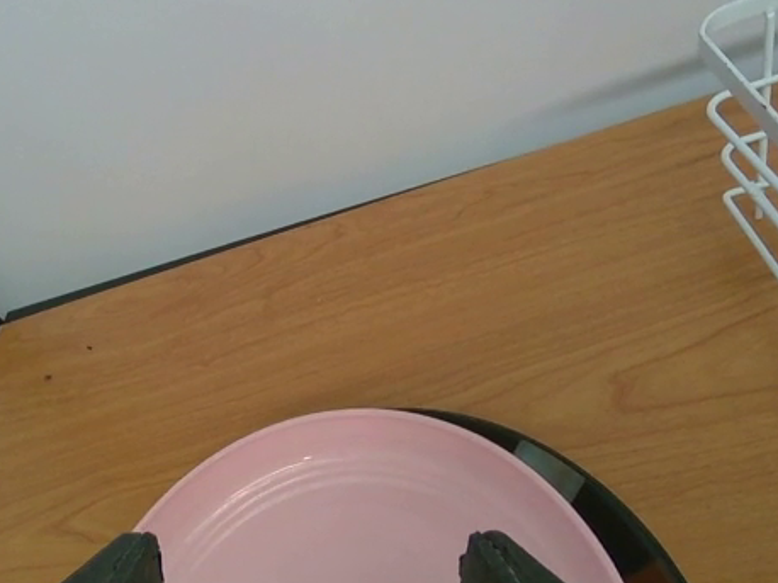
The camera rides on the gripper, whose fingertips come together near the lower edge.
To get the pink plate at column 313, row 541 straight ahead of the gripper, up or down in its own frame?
down
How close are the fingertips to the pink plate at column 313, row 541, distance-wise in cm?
18.1
